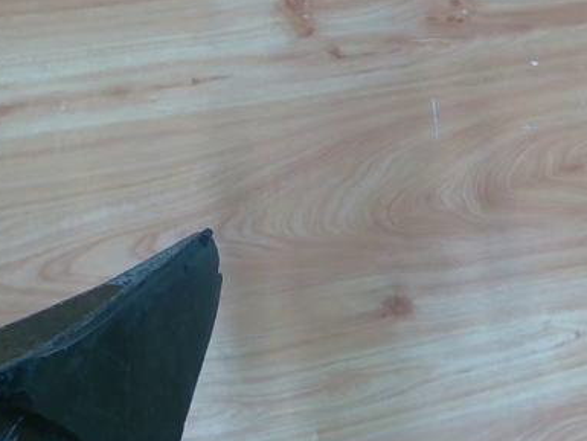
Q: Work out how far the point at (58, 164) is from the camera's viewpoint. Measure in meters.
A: 0.351
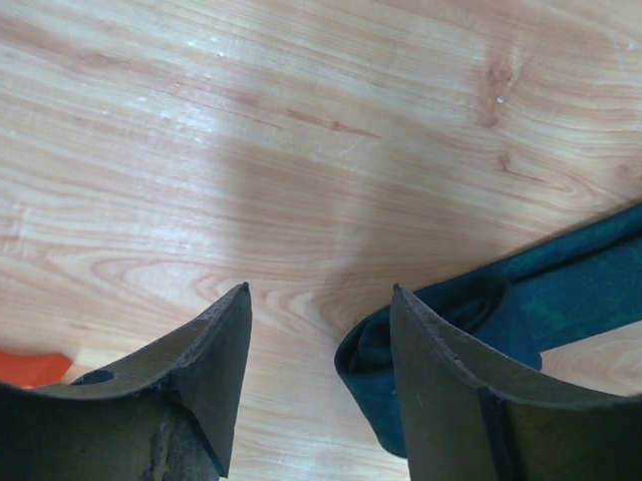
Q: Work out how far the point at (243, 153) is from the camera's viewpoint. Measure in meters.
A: 0.179
